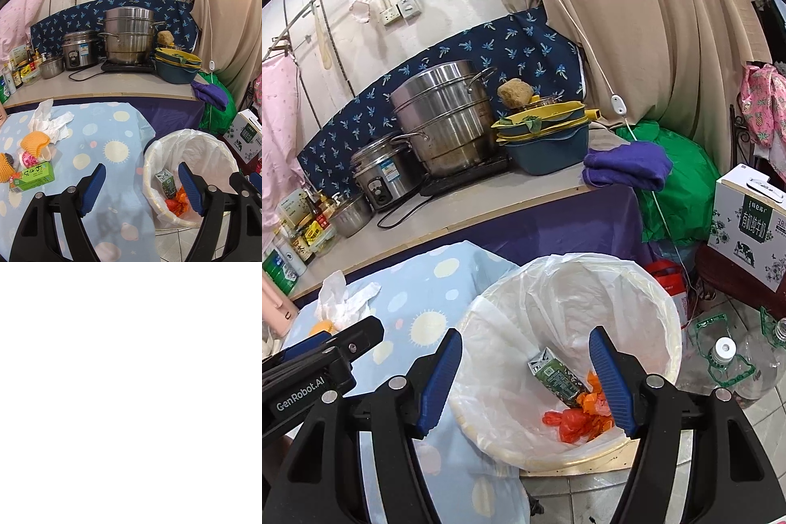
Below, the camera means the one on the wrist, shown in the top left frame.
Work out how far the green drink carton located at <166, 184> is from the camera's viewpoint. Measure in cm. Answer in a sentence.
Looking through the camera, the green drink carton located at <166, 184> is about 35.5 centimeters away.
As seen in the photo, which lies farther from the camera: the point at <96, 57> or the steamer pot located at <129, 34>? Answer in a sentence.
As for the point at <96, 57> and the steamer pot located at <129, 34>, the farther away is the point at <96, 57>.
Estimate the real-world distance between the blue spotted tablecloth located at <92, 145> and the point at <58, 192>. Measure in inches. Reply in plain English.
Straight-line distance, the blue spotted tablecloth located at <92, 145> to the point at <58, 192>: 6.0 inches.
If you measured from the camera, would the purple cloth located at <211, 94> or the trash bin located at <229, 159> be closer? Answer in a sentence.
Comparing how far the purple cloth located at <211, 94> and the trash bin located at <229, 159> are from the camera, the nearer is the trash bin.
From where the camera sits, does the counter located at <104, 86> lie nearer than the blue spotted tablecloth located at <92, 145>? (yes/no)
no
